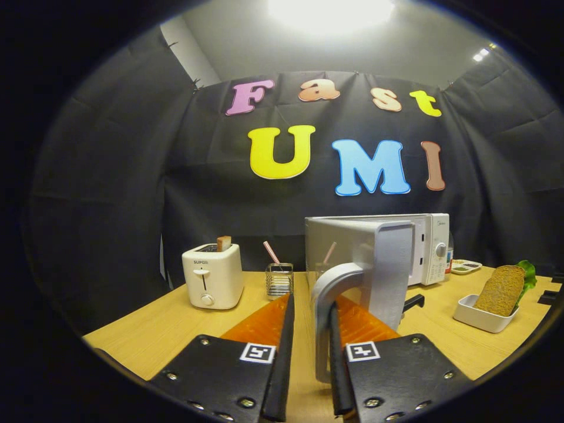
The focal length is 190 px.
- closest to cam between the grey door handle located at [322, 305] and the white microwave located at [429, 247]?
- The grey door handle.
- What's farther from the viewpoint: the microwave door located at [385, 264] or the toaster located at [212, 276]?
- The toaster.
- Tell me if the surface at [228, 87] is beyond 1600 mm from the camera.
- Nope.
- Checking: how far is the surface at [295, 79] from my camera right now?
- 921 mm.
